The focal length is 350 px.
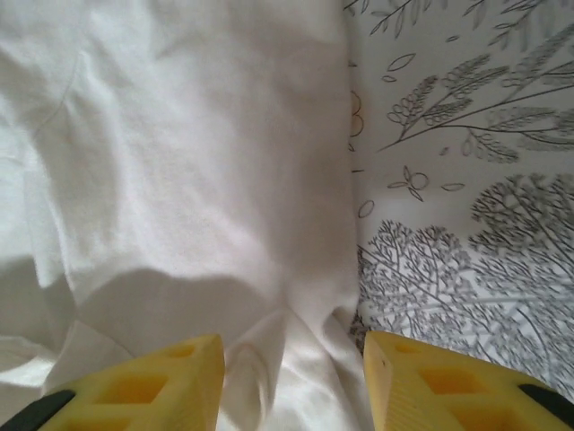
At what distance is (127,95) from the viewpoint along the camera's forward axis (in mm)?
145

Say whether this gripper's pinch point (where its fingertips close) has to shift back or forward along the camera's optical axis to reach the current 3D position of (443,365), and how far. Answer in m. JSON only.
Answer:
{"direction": "back", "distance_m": 0.022}

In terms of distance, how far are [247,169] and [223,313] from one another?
0.06 m

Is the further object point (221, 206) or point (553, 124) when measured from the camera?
point (221, 206)

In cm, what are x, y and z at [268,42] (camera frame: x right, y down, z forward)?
(-0.8, -6.3, 12.7)

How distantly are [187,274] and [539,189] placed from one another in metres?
0.13

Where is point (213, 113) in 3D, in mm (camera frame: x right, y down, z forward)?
(-30, -39, 136)

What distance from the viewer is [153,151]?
143 mm

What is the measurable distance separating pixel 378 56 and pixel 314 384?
12.2 centimetres

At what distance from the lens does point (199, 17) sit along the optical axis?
0.13 metres

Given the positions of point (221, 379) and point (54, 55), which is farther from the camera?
point (54, 55)

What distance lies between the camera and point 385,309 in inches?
5.06

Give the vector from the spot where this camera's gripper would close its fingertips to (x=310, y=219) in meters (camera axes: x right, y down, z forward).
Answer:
(0.007, -0.034, 0.040)

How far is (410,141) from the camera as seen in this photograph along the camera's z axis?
0.12 metres

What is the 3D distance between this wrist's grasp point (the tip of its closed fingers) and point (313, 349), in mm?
47

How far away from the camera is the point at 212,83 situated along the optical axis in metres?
0.13

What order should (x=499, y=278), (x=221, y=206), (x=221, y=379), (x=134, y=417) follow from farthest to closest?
(x=221, y=206), (x=499, y=278), (x=221, y=379), (x=134, y=417)

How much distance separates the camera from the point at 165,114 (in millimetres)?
141

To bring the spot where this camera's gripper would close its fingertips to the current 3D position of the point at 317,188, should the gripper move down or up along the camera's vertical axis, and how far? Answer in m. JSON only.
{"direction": "up", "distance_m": 0.046}

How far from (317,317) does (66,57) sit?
0.15 meters

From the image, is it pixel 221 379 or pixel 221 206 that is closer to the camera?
pixel 221 379

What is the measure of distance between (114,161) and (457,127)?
133 millimetres

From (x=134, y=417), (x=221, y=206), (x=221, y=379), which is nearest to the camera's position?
(x=134, y=417)

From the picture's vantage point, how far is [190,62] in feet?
0.44

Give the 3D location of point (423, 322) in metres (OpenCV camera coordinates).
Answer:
(0.048, 0.038, 0.125)

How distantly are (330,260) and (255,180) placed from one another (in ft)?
0.14

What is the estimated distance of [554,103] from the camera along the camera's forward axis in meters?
0.10
